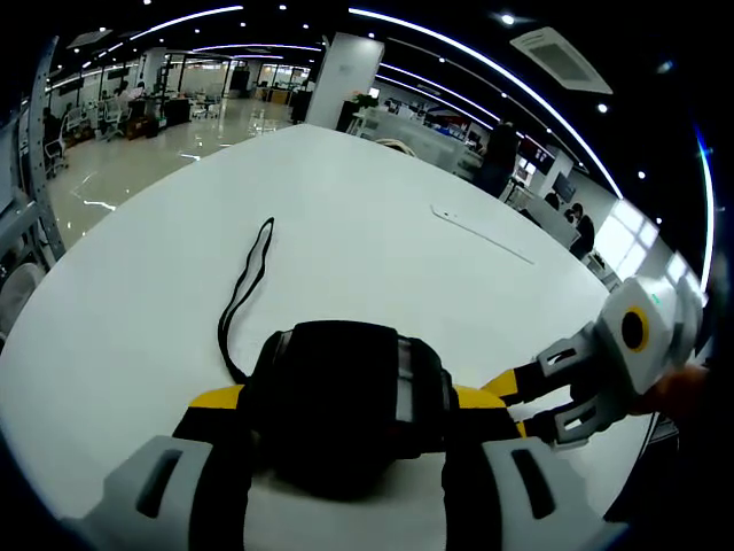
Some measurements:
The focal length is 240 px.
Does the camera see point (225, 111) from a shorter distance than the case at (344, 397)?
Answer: no
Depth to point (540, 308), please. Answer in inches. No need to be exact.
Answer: 13 in
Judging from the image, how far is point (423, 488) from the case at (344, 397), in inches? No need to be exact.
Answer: 4 in
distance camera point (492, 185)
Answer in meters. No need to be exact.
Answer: 2.57 m
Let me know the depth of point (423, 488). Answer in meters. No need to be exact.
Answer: 0.11 m
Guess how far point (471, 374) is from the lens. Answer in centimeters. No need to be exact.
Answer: 19 cm
